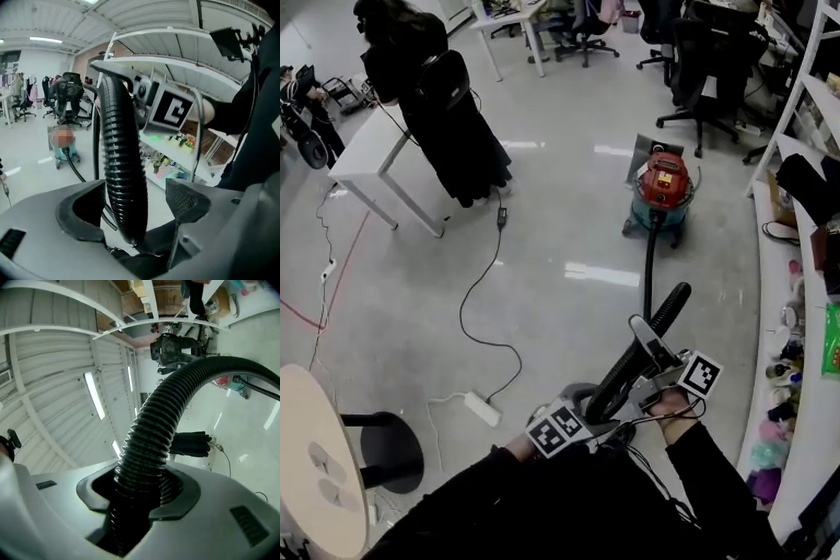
Ranking the spot at pixel <168, 72> and the spot at pixel <83, 112> by depth, the farther comes out as the spot at pixel <83, 112>.
Ranking the spot at pixel <191, 137> and the vacuum cleaner near <63, 144> by depth, the farther comes out as the spot at pixel <191, 137>.
Ranking the spot at pixel <76, 71> and the spot at pixel <199, 170> by depth, the farther comes out as the spot at pixel <76, 71>.
Ranking the spot at pixel <139, 77> and the spot at pixel <85, 138> by depth, the farther comes out as the spot at pixel <85, 138>.
